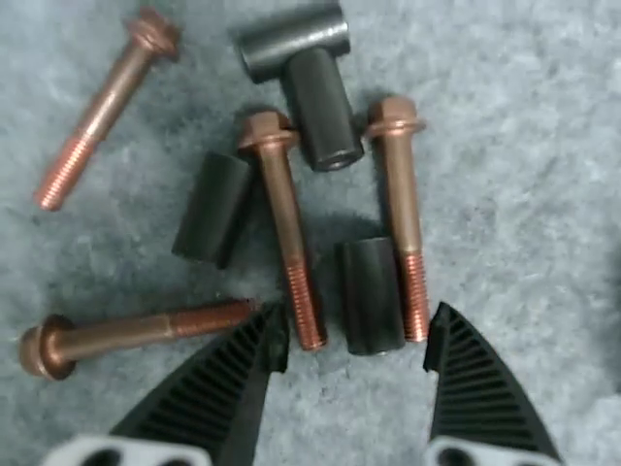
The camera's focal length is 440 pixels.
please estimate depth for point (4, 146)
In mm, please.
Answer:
152
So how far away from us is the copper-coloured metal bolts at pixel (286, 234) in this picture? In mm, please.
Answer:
136
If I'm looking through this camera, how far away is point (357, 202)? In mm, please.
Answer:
145
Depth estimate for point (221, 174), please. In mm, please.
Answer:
134
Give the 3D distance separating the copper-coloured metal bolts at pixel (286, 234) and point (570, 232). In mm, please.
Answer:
90
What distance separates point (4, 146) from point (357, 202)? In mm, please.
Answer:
124
